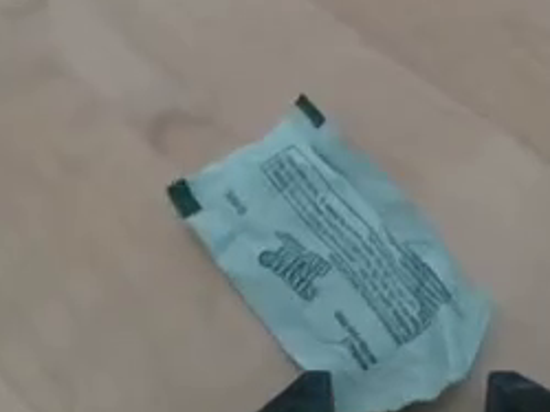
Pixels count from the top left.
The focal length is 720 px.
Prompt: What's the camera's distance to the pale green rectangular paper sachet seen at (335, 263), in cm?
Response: That's 12.1 cm.

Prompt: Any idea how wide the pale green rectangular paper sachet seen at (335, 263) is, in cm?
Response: Somewhere near 3.4 cm.

